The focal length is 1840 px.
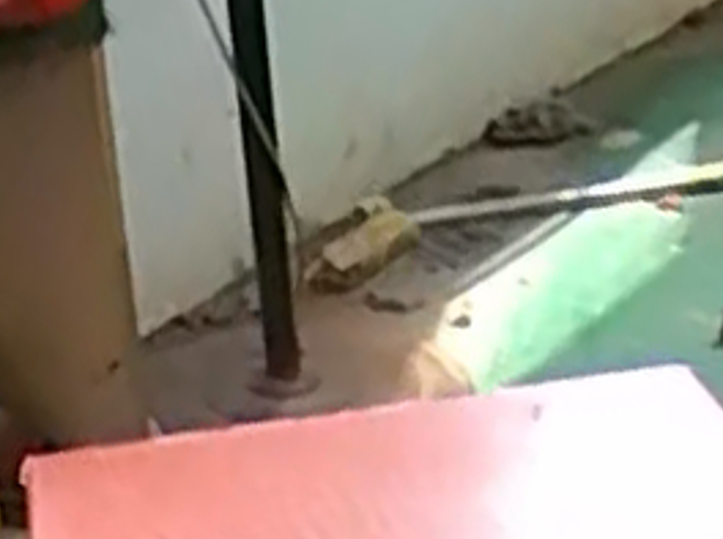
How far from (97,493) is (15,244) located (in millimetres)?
867

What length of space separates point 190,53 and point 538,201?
0.883 m

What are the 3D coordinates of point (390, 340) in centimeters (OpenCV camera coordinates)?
(3.6, 8.9, 229.4)

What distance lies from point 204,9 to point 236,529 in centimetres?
110.4

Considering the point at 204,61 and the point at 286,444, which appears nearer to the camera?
the point at 286,444

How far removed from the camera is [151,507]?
932 mm

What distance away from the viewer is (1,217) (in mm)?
1764

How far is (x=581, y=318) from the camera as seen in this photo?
2480 millimetres

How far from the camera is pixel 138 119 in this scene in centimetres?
209.6

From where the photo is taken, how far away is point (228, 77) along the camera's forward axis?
1995 mm

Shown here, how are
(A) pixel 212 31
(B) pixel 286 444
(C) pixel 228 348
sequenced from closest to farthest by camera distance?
(B) pixel 286 444 < (A) pixel 212 31 < (C) pixel 228 348

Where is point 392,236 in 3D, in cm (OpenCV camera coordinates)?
(4.4, -4.6, 255.8)

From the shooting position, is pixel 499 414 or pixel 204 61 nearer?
pixel 499 414

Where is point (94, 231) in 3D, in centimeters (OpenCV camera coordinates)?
(-24.7, -3.5, 169.4)

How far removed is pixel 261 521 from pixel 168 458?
7.7 centimetres

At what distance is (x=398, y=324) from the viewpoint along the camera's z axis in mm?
2326

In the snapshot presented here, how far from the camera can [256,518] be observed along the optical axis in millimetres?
916

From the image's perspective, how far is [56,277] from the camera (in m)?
1.749

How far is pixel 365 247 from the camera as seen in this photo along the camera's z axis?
8.194ft

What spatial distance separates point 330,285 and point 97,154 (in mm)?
874

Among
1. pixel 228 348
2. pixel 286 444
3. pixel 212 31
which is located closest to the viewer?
pixel 286 444

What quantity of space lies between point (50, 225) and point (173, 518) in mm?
835
